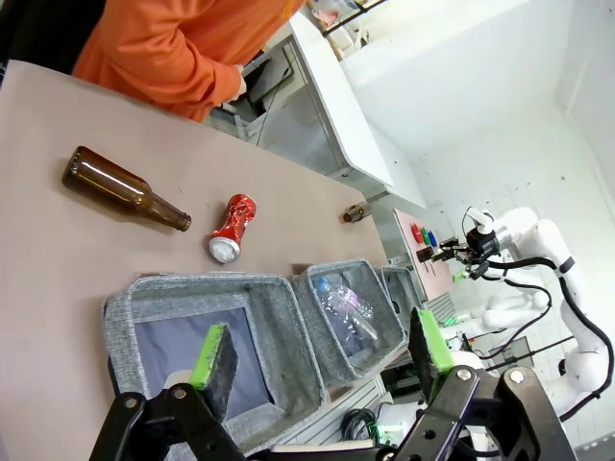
<question>Distance of the brown bottle at pixel (126,187) relative to the point at (96,428), in centimeters? Reply in plain English.</question>
<answer>Looks like 28.9 centimeters.</answer>
<question>Identify the one closer to the camera: the point at (568,112) or the red can at pixel (233,228). Reply in plain English.</question>
<answer>It looks like the red can at pixel (233,228) is nearer.</answer>
<question>Who's closer to the camera, the Bottle bin at pixel (207,280) or the point at (370,346)? Reply in plain English.</question>
<answer>Pretty sure it's the Bottle bin at pixel (207,280).</answer>
<question>Measure how far the point at (476,138) and the red can at pixel (233,228) are from each other. Use centimeters. Reply in plain English.</question>
<answer>355.1 centimeters or so.</answer>
<question>Measure how far the point at (284,188) and the point at (370,346) are from each other. Use centimeters. Reply in plain English.</question>
<answer>Roughly 43.4 centimeters.</answer>
